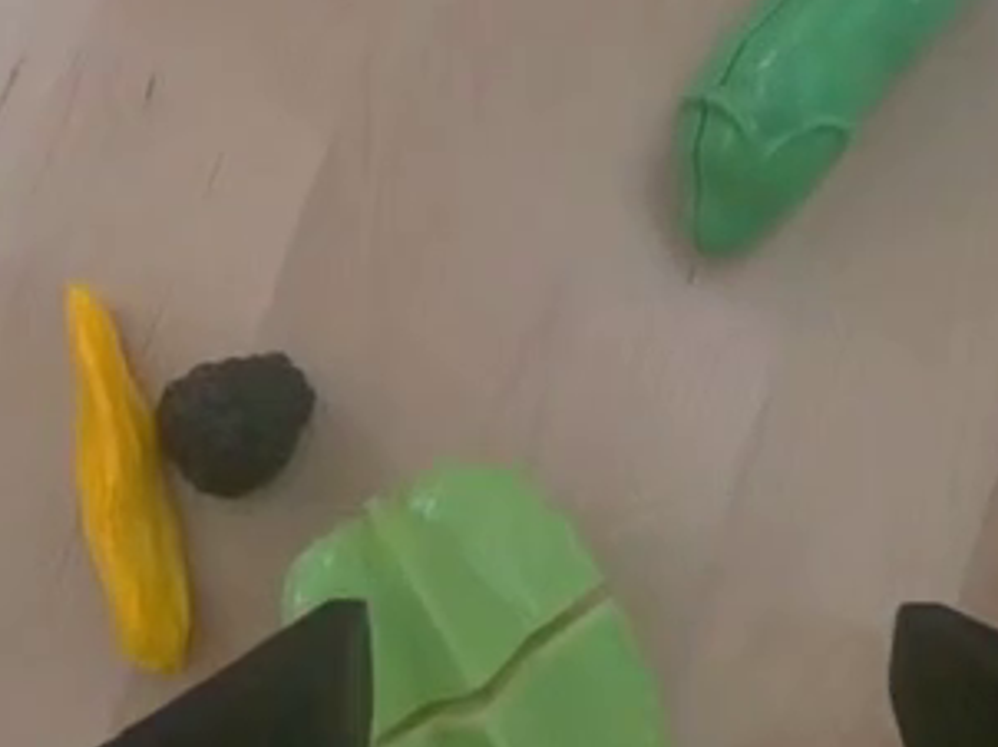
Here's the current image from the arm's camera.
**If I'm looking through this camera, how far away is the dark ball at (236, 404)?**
17.8 centimeters

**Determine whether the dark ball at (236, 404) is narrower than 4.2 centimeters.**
yes

